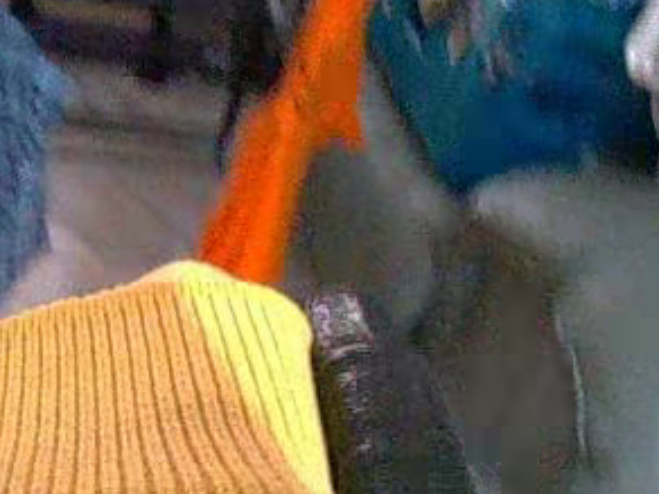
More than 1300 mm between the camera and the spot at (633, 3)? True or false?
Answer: false
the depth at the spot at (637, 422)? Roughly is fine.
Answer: 679 mm
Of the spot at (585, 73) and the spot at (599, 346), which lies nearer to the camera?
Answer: the spot at (599, 346)
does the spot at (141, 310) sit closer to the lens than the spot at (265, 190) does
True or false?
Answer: true
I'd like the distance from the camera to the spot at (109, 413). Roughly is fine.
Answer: 63 mm
